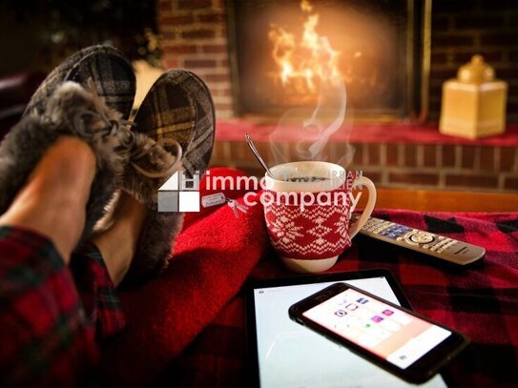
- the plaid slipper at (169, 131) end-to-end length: 228 mm
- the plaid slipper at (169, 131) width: 80 mm
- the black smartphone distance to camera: 685 mm
